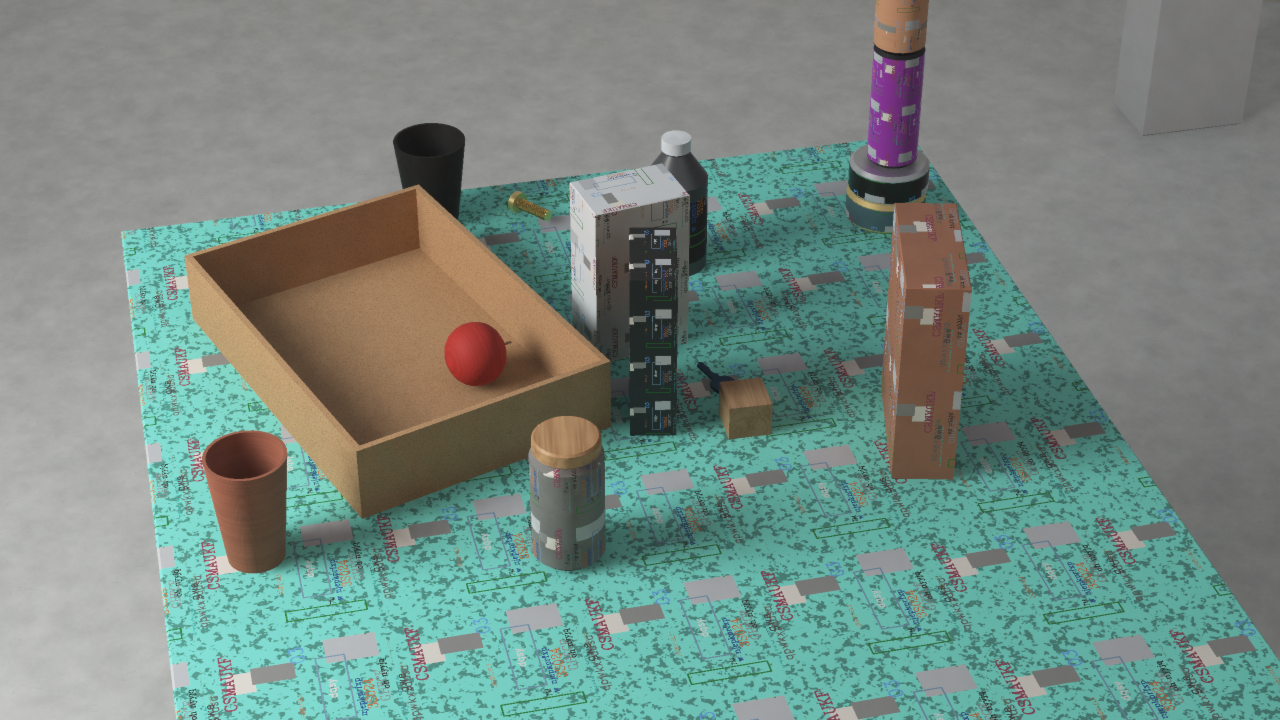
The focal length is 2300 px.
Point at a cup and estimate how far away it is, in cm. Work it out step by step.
Location: (249, 497)
Edges: (244, 430), (244, 572)
Apparent size = 572 - 430 = 142 px
Actual size ≈ 12.2 cm
Distance = focal length * actual size / apparent size = 2300 * 12.2 / 142 = 197.6 cm
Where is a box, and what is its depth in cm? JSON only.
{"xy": [609, 249], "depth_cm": 217.3}
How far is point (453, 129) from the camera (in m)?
2.436
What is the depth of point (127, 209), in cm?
390.1
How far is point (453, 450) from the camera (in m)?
2.064
